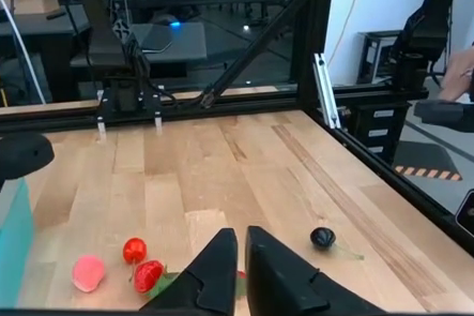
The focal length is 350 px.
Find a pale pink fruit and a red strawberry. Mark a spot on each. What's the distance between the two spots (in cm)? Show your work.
Pale pink fruit: pixel (89, 267), depth ≈ 32.0 cm
Red strawberry: pixel (150, 270), depth ≈ 30.7 cm
Offset across the image ≈ 5.9 cm
Depth offset = 32.0 − 30.7 = 1.3 cm
Total distance = √(offset across the image² + depth offset²) = √(5.9² + 1.3²) = 6.0 cm
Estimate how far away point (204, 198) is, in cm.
45.1
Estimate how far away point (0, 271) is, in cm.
28.9
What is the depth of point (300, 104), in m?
0.718
